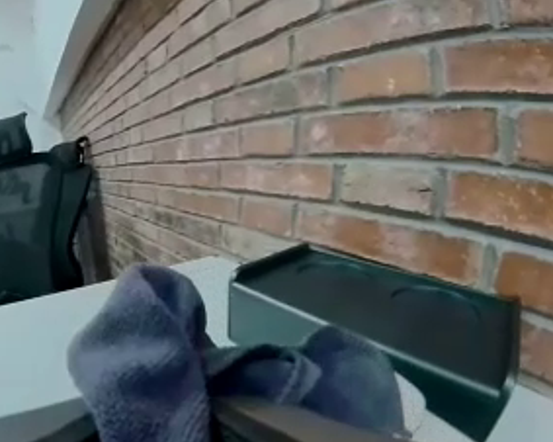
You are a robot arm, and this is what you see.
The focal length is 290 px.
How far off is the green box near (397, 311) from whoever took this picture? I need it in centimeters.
It's 25.8 cm away.

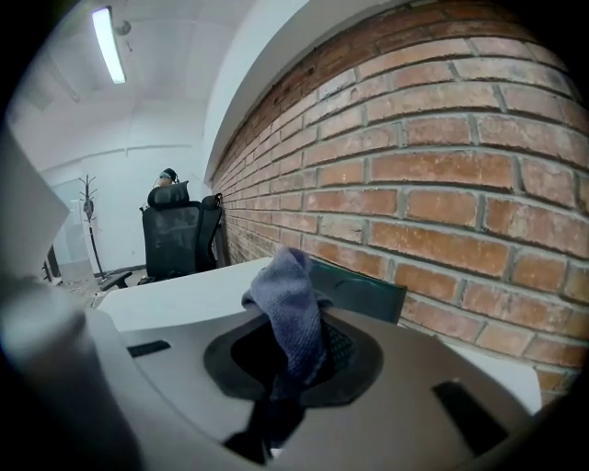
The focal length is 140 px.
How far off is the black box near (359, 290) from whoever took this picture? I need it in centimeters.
It's 22.0 cm away.

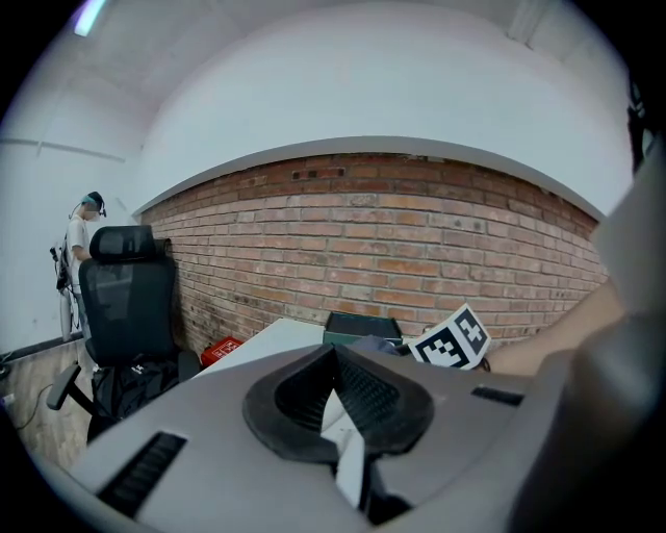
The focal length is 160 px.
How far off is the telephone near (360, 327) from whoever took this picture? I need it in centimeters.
It's 50.7 cm away.

